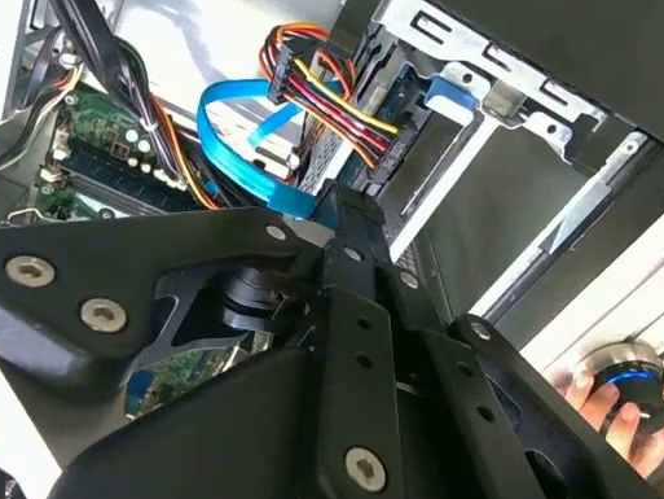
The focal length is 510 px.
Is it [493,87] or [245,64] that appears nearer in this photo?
[493,87]

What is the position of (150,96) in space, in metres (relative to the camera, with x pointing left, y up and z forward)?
(0.096, 0.081, 0.266)

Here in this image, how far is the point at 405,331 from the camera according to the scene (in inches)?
4.40

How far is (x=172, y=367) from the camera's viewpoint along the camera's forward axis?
1.476 ft

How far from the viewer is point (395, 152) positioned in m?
0.179

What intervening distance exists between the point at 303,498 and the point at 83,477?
2.6 centimetres

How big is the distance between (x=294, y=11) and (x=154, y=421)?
0.291m

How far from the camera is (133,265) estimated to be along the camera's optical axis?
8.5 cm

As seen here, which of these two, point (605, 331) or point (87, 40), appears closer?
point (87, 40)

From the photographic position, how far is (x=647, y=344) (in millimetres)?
446

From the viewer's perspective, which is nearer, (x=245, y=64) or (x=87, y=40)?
(x=87, y=40)

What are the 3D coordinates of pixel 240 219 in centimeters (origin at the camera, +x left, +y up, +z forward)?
(2.1, 0.7, 11.4)

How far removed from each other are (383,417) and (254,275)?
0.046 metres

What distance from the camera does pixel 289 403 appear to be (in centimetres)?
8.0

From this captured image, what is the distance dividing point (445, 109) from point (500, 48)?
26mm

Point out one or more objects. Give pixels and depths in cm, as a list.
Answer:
- round blue-ringed knob (620, 371): 43.3 cm
- multicoloured power connector (316, 86): 17.9 cm

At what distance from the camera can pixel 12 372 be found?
0.068m

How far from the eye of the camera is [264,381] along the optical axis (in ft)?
0.267
